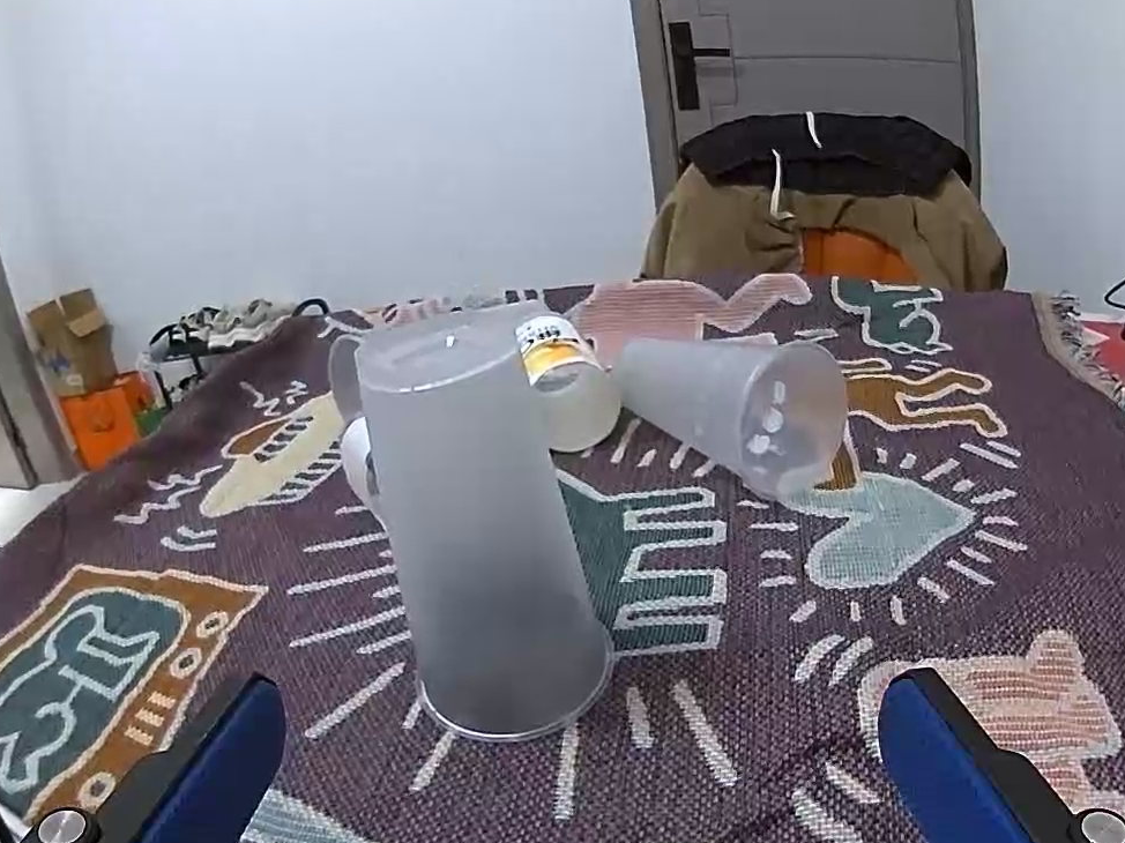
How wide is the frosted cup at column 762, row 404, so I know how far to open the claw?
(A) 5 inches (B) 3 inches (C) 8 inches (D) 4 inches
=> B
